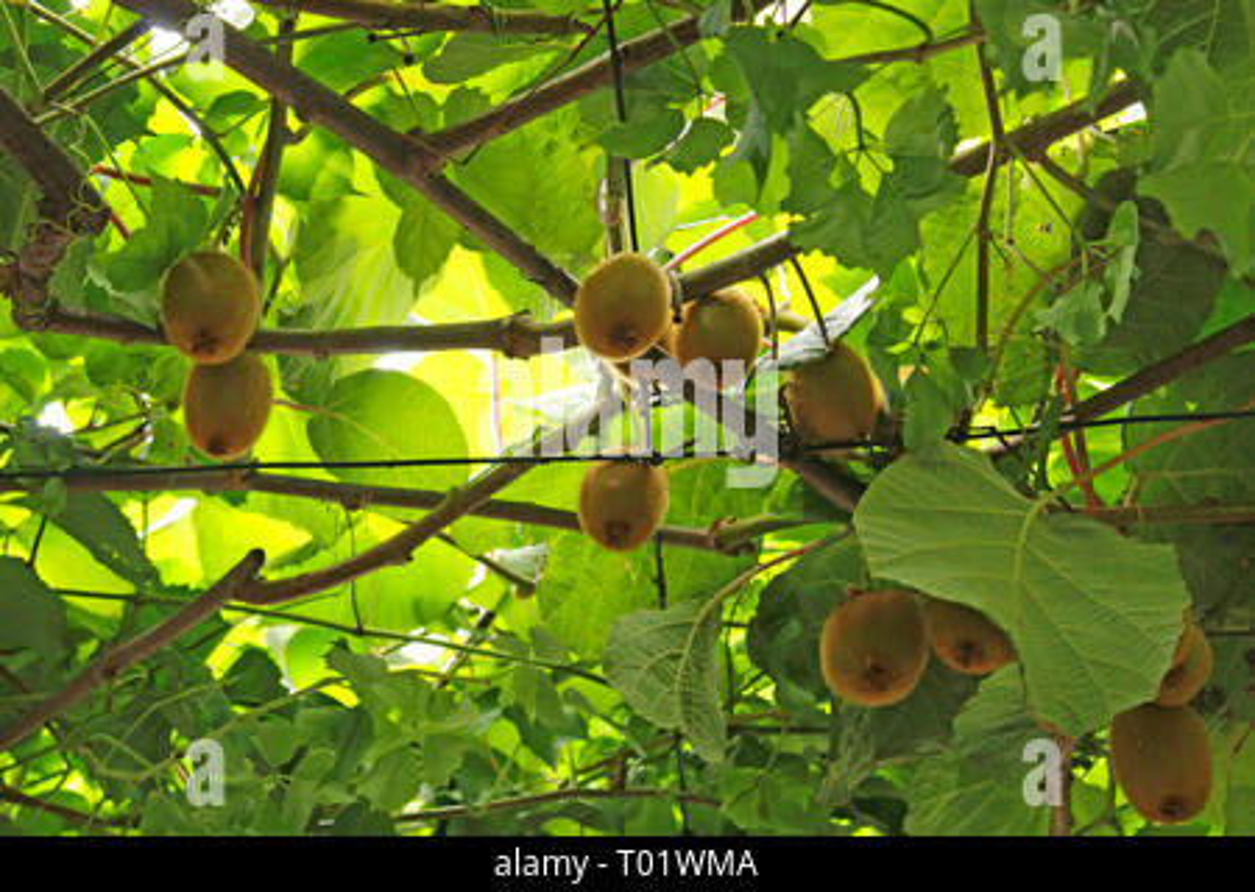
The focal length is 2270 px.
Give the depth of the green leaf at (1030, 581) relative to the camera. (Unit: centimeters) roughly 103.2 centimeters
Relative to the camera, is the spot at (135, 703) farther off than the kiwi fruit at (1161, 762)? yes
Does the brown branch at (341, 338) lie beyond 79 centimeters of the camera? yes
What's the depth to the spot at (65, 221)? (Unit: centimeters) roughly 112.8 centimeters
